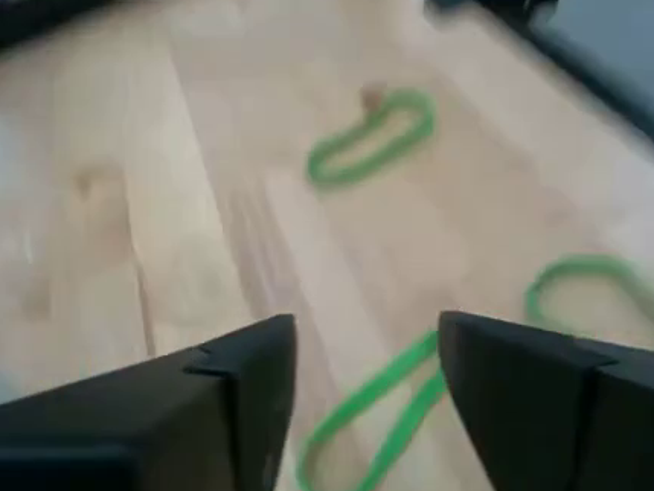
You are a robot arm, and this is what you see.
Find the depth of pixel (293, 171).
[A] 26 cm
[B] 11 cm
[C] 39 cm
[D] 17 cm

A

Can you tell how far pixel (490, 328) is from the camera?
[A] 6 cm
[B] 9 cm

B

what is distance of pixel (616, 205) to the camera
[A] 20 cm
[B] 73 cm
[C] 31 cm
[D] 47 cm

A

